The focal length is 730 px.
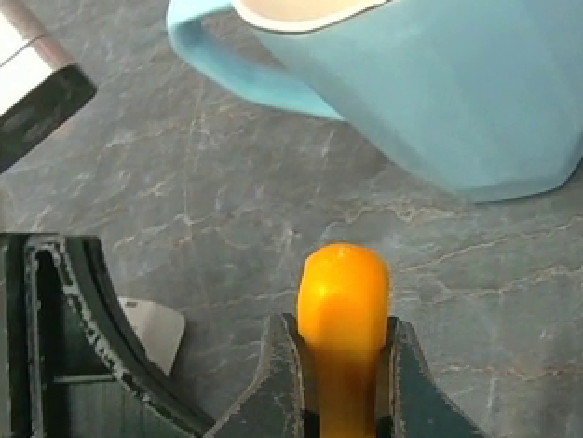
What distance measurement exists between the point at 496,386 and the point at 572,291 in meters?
0.037

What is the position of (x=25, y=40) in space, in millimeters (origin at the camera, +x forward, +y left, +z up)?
(196, 68, 46)

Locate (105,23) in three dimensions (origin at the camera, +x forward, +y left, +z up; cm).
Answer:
(44.1, 10.8, 11.4)

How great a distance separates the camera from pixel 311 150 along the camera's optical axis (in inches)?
11.81

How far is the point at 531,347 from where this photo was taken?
0.211 metres

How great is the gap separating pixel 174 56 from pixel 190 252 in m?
0.122

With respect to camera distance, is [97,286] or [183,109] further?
[183,109]

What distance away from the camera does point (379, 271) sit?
121 mm

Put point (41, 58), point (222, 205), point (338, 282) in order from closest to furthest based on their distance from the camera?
point (338, 282) → point (41, 58) → point (222, 205)

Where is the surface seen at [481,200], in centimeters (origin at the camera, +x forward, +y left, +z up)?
(23.3, -6.2, 0.6)

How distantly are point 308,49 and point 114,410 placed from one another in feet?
0.361

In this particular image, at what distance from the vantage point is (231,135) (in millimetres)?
333

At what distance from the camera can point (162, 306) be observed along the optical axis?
11.38 inches

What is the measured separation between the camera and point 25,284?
7.56 inches

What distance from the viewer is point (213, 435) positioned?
0.095m

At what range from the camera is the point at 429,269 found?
0.243 metres

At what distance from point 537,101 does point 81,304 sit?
0.424 feet

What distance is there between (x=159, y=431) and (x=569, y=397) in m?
0.115

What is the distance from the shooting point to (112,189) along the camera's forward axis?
0.366 metres

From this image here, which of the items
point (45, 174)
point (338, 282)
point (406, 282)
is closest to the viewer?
point (338, 282)

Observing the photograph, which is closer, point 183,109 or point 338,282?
point 338,282

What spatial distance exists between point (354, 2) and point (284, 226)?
13.8 centimetres

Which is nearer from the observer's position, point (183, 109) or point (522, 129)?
point (522, 129)
